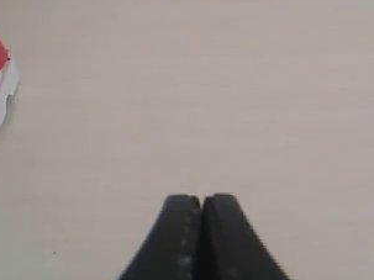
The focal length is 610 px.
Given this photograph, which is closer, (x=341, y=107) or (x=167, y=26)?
(x=341, y=107)

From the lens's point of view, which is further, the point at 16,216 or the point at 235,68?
the point at 235,68

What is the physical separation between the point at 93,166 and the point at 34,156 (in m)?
0.047

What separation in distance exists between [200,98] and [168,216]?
0.405 metres

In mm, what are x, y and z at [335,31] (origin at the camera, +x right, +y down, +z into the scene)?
(149, -109, 600)

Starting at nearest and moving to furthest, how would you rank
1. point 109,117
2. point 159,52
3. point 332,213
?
point 332,213
point 109,117
point 159,52

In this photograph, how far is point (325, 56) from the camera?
561 millimetres

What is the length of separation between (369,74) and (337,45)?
5.7 cm

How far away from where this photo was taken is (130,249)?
1.252 feet

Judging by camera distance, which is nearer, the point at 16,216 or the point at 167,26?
the point at 16,216

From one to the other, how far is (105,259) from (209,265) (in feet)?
0.938

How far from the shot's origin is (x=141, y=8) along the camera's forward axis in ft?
2.143

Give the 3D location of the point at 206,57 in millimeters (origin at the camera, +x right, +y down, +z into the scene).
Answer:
(18, -77, 563)

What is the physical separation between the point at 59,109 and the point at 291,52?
22.1 cm

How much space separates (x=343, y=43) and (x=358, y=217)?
0.766 feet

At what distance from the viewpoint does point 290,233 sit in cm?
38.8

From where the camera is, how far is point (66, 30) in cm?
61.6

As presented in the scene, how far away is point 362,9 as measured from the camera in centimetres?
64.0

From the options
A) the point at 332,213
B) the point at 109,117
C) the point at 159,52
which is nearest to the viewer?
the point at 332,213

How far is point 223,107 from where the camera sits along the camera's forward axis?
497 mm

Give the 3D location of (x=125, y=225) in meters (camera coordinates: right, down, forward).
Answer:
(-0.039, 0.054, 0.398)

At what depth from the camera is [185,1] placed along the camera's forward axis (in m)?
0.662

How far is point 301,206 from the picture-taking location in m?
0.407
